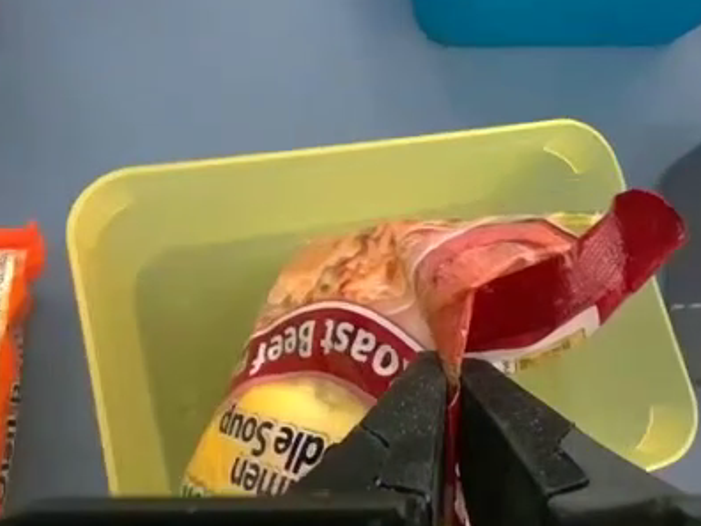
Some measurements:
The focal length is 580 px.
How far back from the lens is the spot at pixel <572, 211>? Tell me briefly.
I'd estimate 8.8 in.
delta depth the spot at pixel <209, 39> vs the spot at pixel <66, 294>? Tell me briefly.
The gap is 1.6 in.
Which one is deeper in the image, the spot at pixel <324, 216> or the spot at pixel <457, 78>? Tell me briefly.
That would be the spot at pixel <457, 78>.
What's the range from the camera to the spot at pixel <84, 209>? Tell me briefly.
The spot at pixel <84, 209> sits about 6.7 in away.
The spot at pixel <519, 459> is less than 1 in from camera, true? True or false?
False.
